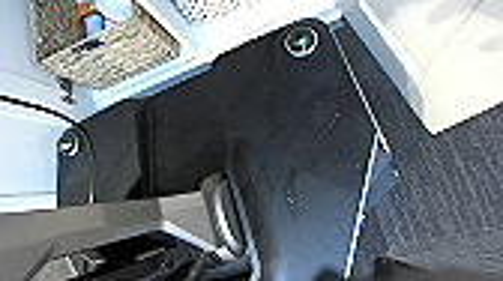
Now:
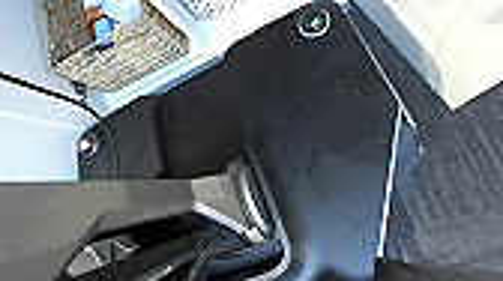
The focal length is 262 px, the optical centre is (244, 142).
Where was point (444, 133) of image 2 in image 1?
[424, 156]
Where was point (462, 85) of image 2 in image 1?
[443, 112]
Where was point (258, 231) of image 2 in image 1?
[228, 250]
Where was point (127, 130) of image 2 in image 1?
[109, 132]
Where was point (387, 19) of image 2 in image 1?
[376, 41]
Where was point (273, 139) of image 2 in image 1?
[253, 154]
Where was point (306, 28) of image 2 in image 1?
[294, 46]
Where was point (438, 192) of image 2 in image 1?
[413, 214]
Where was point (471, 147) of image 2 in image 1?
[448, 171]
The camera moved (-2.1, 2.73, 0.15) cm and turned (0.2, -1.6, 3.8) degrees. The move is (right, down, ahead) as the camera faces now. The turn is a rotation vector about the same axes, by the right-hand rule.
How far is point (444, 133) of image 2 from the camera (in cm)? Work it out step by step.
Same point in image 1: (424, 156)
Lens distortion: small
Corrected for the turn = (424, 156) rotated by (-0.2, 1.6, -3.8) degrees = (436, 145)
Shift in y = 145 − 133 = 12 px
Pixels from centre = 145 − 142 = 3 px
Depth = (focal length × move down − pixels from centre × move ahead) ÷ shift = (262 × 2.73 − 3 × 0.15) ÷ 12 = (715.26 − 0.45) ÷ 12 = 714.81 ÷ 12 = 59.6 cm
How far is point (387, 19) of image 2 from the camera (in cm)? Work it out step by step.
Same point in image 1: (376, 41)
Lens distortion: small
Corrected for the turn = (376, 41) rotated by (-0.2, 1.6, -3.8) degrees = (378, 32)
Shift in y = 32 − 19 = 13 px
Pixels from centre = 32 − 142 = -110 px
Depth = (focal length × move down − pixels from centre × move ahead) ÷ shift = (262 × 2.73 − (-110) × 0.15) ÷ 13 = (715.26 − (-16.5)) ÷ 13 = 731.76 ÷ 13 = 56.3 cm
